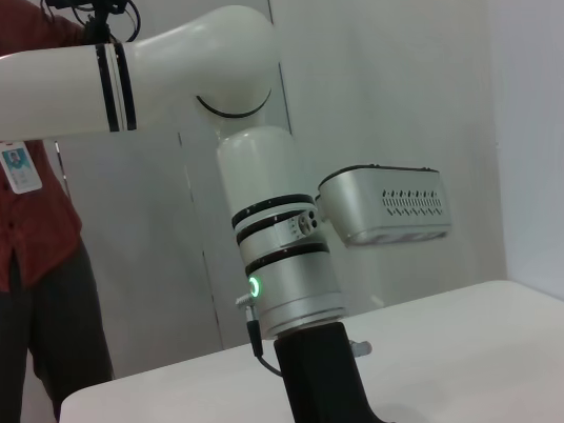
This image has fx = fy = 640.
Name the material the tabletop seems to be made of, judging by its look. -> smooth white laminate or plastic
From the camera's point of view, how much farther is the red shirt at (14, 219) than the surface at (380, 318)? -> 0.37 m.
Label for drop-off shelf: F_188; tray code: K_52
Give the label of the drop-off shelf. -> F_188
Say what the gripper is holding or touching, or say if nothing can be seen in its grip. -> nothing visible
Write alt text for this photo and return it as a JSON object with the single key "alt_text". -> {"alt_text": "A white and silver robot arm with black bands and a green light reaches over a white table, with a person wearing a badge standing at the left."}
